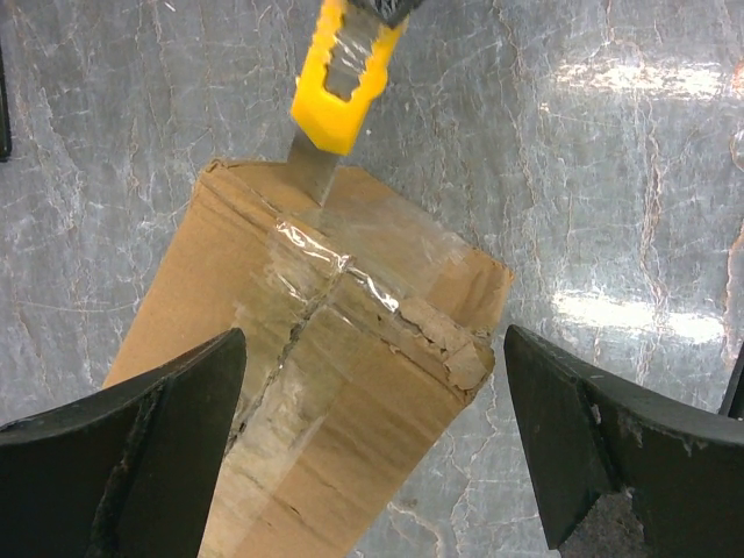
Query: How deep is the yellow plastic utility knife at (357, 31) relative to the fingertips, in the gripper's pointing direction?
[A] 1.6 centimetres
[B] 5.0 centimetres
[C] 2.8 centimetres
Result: [B]
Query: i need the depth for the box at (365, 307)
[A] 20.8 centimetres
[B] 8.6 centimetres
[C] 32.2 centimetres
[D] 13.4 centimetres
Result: [D]
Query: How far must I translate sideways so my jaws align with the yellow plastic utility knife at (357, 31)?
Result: Left by 0.4 centimetres
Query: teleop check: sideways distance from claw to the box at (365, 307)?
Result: Left by 0.2 centimetres
